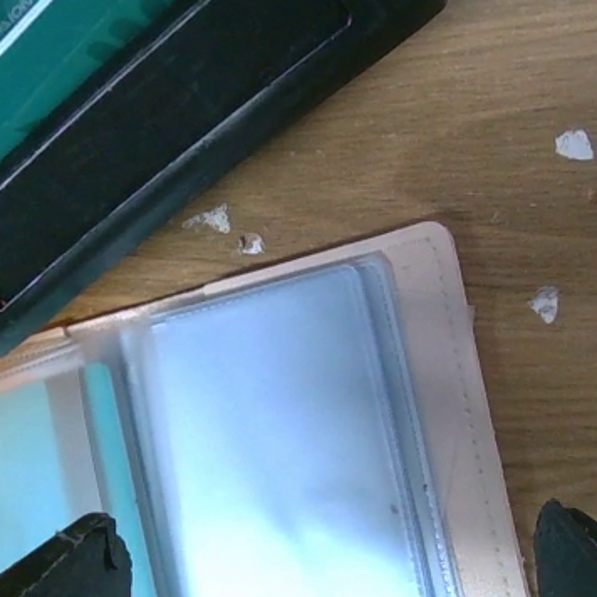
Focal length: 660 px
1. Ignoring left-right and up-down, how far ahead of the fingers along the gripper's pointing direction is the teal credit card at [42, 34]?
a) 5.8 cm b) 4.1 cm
b
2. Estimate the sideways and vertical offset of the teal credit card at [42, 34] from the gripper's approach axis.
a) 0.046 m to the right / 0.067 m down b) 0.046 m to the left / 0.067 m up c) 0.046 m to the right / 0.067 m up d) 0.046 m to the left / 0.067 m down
b
